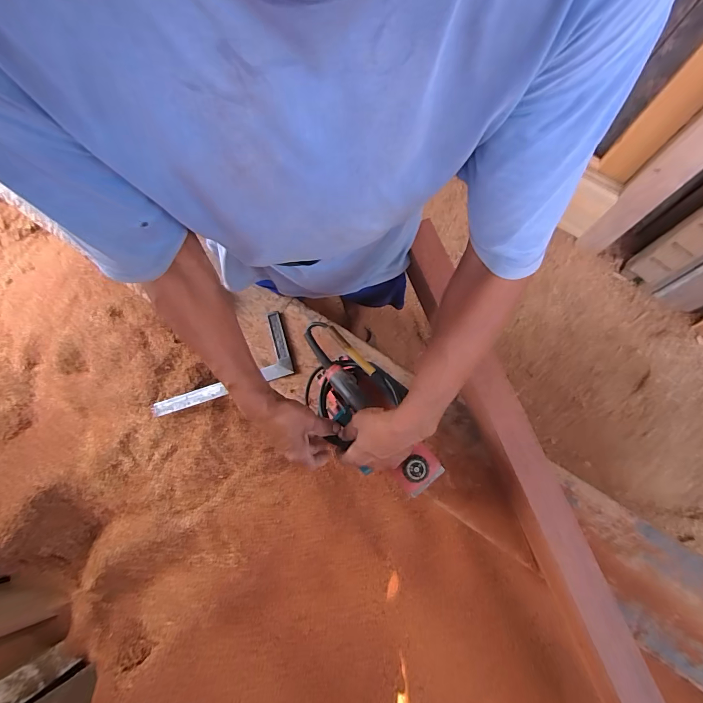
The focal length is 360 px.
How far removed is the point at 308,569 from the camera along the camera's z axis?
0.723 m

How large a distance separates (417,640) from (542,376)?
3.172 ft

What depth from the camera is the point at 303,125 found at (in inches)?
9.38

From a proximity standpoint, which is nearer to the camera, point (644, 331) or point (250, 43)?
point (250, 43)

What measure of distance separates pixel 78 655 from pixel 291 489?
472 mm

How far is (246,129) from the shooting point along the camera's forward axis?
0.231 metres

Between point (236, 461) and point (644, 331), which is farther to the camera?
point (644, 331)

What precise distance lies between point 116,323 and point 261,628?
0.695 meters

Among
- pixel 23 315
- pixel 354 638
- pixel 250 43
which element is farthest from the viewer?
pixel 23 315

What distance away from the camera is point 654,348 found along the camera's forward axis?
4.296 ft

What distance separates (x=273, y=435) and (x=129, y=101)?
1.254 ft

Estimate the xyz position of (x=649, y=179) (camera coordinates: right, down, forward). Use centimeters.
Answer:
(88.2, -50.9, 107.5)

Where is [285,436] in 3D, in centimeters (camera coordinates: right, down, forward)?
(-8.7, 11.2, 48.1)

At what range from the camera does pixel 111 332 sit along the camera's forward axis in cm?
79.6

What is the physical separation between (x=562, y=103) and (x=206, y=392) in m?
0.696

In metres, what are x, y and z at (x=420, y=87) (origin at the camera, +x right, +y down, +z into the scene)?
(0.041, -0.157, 0.216)

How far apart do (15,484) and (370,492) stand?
71.7cm

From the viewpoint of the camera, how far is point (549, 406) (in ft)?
4.303

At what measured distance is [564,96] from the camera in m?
0.223

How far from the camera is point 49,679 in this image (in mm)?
613

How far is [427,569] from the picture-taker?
2.365 feet

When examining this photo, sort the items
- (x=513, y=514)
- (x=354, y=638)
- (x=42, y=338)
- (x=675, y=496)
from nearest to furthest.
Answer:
1. (x=513, y=514)
2. (x=354, y=638)
3. (x=42, y=338)
4. (x=675, y=496)

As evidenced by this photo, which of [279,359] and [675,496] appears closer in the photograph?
[279,359]
